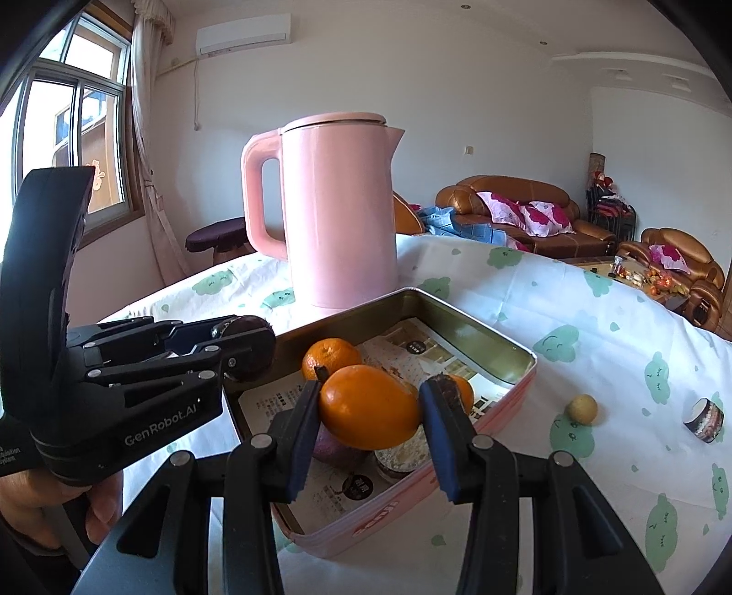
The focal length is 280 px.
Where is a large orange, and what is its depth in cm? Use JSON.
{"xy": [368, 408], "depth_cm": 9.9}
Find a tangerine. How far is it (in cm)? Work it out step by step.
Pixel: (330, 357)
Opposite edges: (301, 365), (355, 346)
Size in the image = sqrt((355 - 301)^2 + (365 - 346)^2) = 57 px
Real size ≈ 4.4 cm
Depth = focal length * real size / size in the image = 280 * 4.4 / 57 = 21.6 cm
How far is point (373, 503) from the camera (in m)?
0.103
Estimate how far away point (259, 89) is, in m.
1.589
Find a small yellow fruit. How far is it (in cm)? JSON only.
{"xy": [582, 408], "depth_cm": 16.6}
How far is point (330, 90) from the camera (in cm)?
177.1
